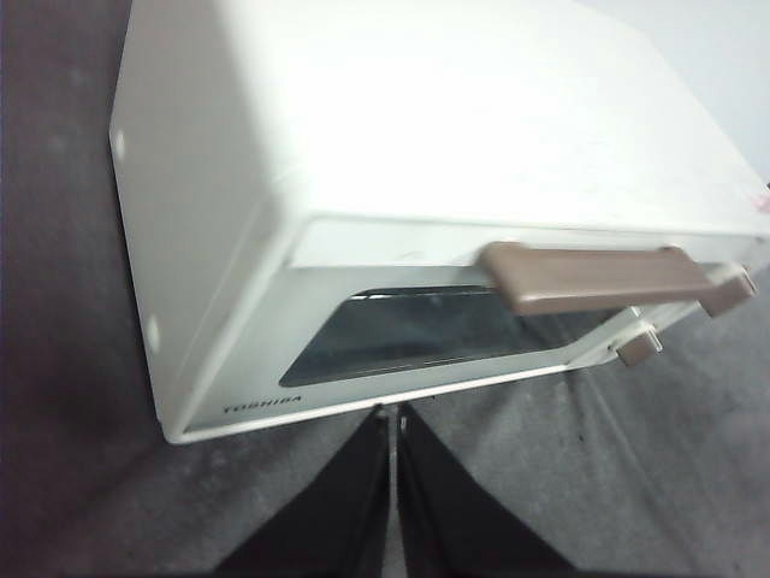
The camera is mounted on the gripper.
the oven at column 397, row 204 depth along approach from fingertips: 4 centimetres
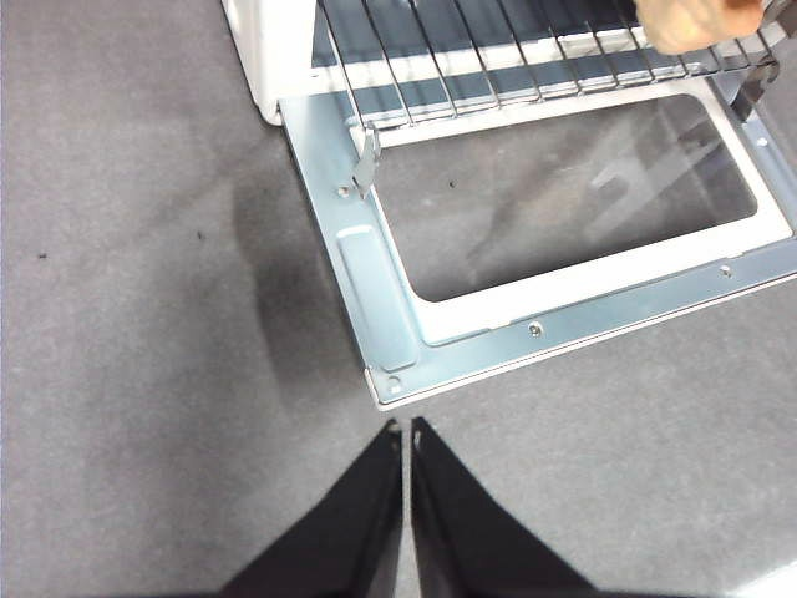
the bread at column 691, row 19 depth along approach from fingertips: 19 centimetres
